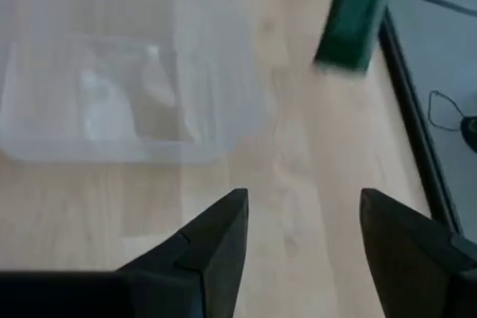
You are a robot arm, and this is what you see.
The white bin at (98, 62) — how much sideways and how much up or down to line up?
A: 0.170 m to the left, 0.011 m up
B: 0.170 m to the right, 0.011 m up

A

How far must you still advance to be level with the white bin?
A: 0.225 m
B: 0.139 m

A

